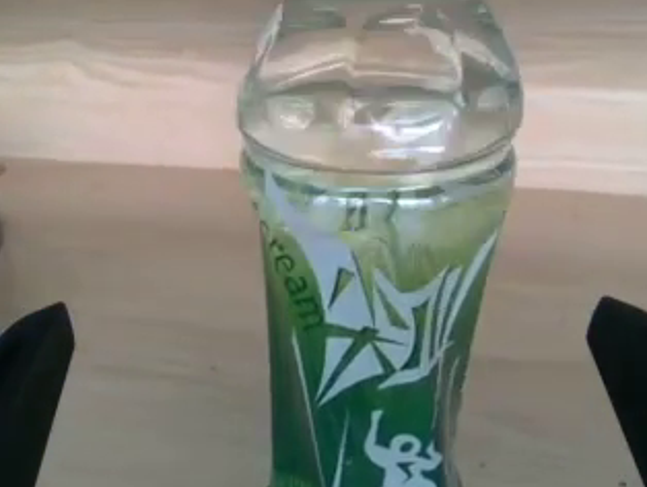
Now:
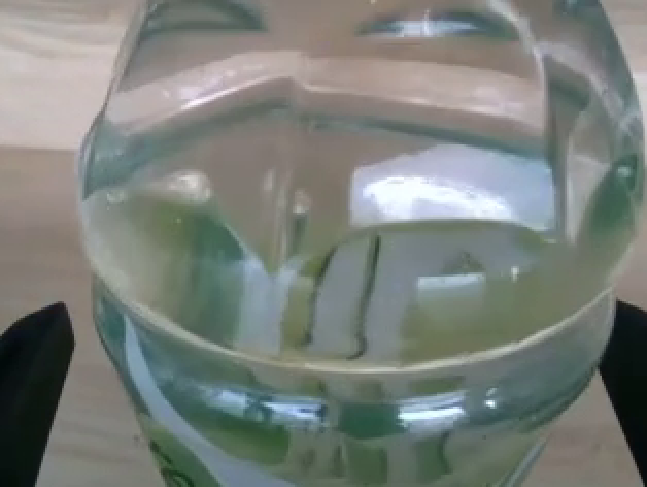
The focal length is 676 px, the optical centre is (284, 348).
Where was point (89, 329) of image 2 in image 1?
[172, 294]
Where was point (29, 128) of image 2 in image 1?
[113, 147]
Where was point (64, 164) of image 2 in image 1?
[142, 174]
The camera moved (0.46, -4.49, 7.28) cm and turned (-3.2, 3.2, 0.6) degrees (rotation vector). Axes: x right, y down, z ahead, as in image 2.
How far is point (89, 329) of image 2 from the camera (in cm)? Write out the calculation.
In image 1: (172, 294)
Lens distortion: small
Without the rotation = (172, 294) rotated by (3.2, -3.2, -0.6) degrees = (131, 256)
Parallax in y = 256 - 329 = -73 px
Pixels from centre = 256 - 348 = -92 px
Depth = (focal length * move down - pixels from centre * move ahead) / parallax = (676 * (-4.49) - (-92) * 7.28) / (-73) = (-3035.24 - (-669.76)) / (-73) = -2365.48 / (-73) = 32.4 cm
